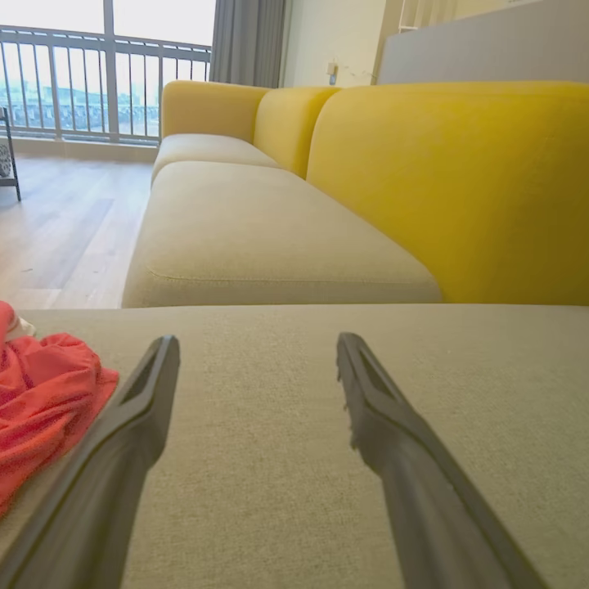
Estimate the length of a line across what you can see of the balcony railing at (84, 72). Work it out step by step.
Actual span ≈ 86.5 cm
Edge pixels: (79, 138), (88, 33)
Span in pixels = √((88 - 79)² + (138 - 33)²) = 105 px
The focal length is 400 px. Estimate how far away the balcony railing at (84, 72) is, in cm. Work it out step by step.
Depth = focal length · actual span / span in pixels = 400 · 86.5 / 105 = 329.5 cm
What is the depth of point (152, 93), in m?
3.561
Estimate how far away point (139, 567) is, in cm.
19.8
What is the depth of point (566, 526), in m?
0.237
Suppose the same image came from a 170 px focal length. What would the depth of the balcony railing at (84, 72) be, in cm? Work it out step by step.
Depth = focal length · actual span / span in pixels = 170 · 86.5 / 105 = 140.0 cm
